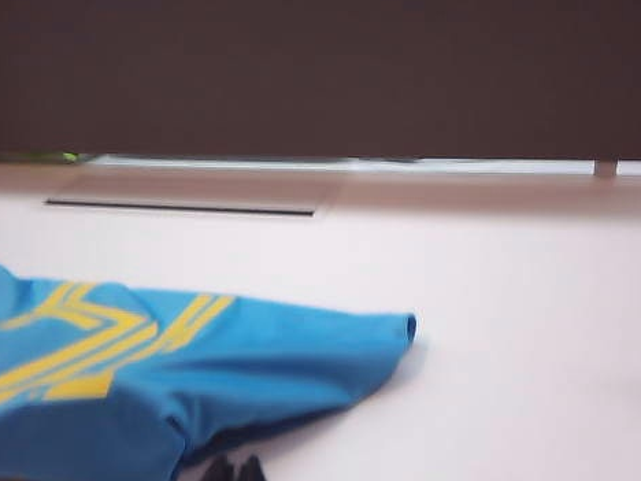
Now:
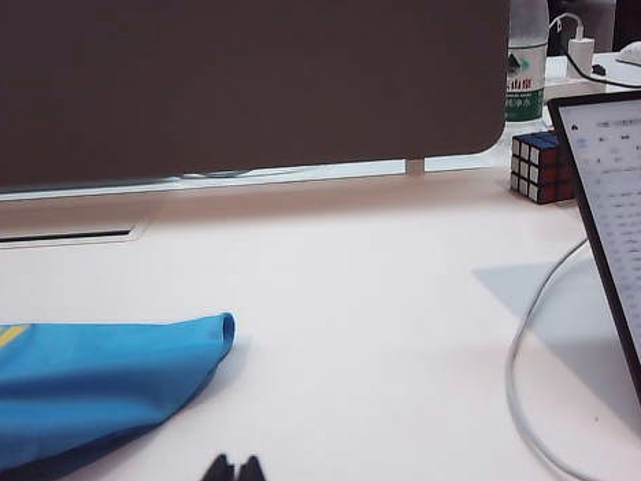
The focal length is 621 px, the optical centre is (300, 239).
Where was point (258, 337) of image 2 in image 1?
[436, 337]
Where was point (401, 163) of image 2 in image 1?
[590, 165]
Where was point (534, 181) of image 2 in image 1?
out of view
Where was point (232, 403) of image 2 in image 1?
[412, 399]
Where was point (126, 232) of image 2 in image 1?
[310, 212]
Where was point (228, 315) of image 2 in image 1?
[411, 316]
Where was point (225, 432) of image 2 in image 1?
[405, 426]
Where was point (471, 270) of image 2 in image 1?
out of view
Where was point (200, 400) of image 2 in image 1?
[383, 392]
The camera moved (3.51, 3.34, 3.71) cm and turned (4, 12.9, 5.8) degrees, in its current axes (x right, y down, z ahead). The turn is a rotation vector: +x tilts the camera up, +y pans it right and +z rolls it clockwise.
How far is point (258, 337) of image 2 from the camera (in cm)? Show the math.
Same point in image 1: (436, 337)
Lens distortion: small
Without the rotation = (436, 337) rotated by (-4, -12.9, -5.8) degrees = (306, 372)
Shift in x = 306 - 258 = 48 px
Pixels from centre = 306 - 300 = 6 px
Depth = (focal length * move right - pixels from centre * move ahead) / shift = (621 * 3.51 - 6 * 3.71) / 48 = (2179.71 - 22.26) / 48 = 2157.45 / 48 = 44.9 cm
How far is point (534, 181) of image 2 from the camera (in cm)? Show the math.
Same point in image 1: out of view, so can't triangulate
Depth by eye ≈ 65.1 cm
